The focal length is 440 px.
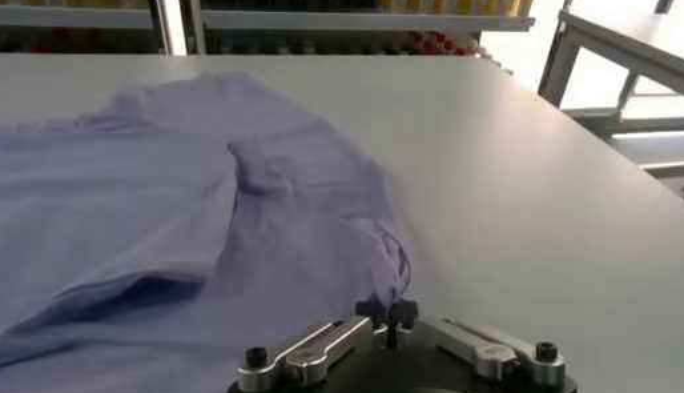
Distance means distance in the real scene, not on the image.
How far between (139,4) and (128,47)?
21.4 cm

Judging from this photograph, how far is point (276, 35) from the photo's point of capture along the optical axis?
131.7 centimetres

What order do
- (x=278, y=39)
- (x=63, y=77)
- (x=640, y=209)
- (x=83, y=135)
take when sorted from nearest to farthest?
(x=640, y=209), (x=83, y=135), (x=63, y=77), (x=278, y=39)

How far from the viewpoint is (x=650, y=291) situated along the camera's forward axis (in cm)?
27.7

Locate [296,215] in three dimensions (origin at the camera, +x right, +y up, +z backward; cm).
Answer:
(-3.1, -1.3, -30.7)

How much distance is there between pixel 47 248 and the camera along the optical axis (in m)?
0.295

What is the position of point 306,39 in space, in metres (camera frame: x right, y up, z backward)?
(-0.102, 0.465, -1.338)

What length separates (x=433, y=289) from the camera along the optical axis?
0.896 feet

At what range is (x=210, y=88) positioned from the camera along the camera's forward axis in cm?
49.9

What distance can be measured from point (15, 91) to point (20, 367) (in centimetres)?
35.7

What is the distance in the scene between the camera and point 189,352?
0.249 meters

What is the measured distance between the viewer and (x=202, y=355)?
0.248 m

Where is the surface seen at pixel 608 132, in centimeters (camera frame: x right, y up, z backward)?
(147.0, 35.3, -232.4)

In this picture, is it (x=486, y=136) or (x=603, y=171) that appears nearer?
(x=603, y=171)

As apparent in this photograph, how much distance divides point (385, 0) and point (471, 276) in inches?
39.89

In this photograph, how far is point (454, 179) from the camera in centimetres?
38.4

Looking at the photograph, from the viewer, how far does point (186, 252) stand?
0.910 ft

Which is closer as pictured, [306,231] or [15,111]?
[306,231]

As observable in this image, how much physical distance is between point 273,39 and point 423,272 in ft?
3.859

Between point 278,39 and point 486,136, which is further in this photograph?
point 278,39

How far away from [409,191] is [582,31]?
2.973ft

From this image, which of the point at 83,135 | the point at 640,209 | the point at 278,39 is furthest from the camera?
the point at 278,39

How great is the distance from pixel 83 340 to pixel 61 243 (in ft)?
0.292
